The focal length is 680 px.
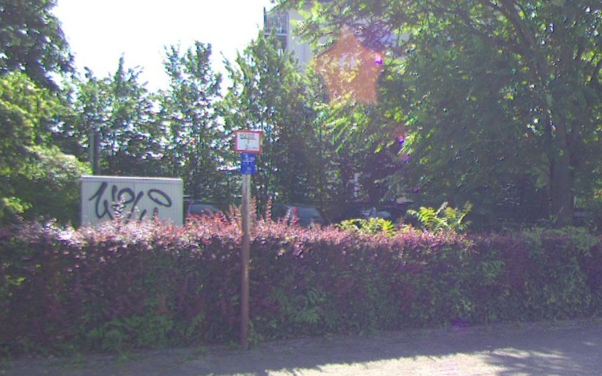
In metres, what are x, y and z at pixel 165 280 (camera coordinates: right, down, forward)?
(-1.22, 0.83, 6.59)

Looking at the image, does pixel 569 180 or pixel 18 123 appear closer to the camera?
pixel 18 123

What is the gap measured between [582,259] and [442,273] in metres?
2.22

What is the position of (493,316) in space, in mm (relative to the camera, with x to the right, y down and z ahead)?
(2353, 1515, 8054)

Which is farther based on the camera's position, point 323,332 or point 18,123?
point 18,123

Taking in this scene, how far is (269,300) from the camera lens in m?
6.99

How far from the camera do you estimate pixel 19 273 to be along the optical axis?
6255 millimetres

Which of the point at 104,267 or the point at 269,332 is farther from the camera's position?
the point at 269,332

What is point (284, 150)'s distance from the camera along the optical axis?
2815 centimetres

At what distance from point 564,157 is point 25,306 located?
1226cm

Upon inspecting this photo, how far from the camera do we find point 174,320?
665 cm

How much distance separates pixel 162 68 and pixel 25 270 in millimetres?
24582

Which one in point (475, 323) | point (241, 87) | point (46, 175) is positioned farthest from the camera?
point (241, 87)

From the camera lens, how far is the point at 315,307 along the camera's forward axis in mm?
7134

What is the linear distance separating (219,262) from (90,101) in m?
24.7

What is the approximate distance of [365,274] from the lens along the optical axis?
7.30 metres

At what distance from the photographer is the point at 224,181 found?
29624 mm

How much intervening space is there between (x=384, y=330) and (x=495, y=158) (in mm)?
8770

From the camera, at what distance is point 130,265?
652cm

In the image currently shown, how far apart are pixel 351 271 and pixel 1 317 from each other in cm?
319

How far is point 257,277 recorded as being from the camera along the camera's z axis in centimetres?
695

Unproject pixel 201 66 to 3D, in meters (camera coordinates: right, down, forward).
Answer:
(-4.06, -4.92, 30.32)

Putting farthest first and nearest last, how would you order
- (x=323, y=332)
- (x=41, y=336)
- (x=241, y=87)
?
(x=241, y=87)
(x=323, y=332)
(x=41, y=336)
